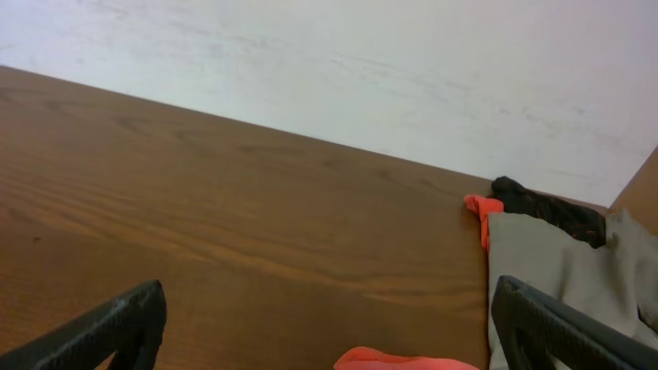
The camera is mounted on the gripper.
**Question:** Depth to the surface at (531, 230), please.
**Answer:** 431 mm.

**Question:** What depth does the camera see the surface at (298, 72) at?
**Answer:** 561 mm.

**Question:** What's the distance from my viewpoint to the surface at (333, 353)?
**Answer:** 266 mm.

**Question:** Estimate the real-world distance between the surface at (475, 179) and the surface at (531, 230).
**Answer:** 201 mm.

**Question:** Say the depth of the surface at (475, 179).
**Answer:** 619 mm.

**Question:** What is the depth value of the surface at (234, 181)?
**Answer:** 442 mm.

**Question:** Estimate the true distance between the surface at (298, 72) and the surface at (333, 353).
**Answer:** 441 mm.

